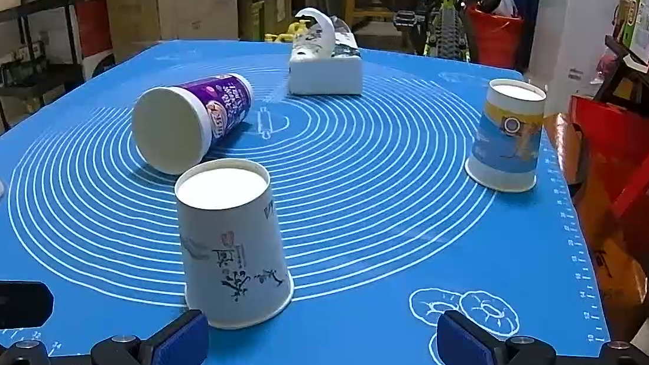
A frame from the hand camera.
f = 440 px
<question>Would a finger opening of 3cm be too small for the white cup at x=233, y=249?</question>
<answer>Yes.</answer>
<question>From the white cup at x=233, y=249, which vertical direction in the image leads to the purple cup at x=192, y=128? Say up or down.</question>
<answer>up</answer>
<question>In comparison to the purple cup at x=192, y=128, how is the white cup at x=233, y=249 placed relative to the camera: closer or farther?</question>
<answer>closer</answer>
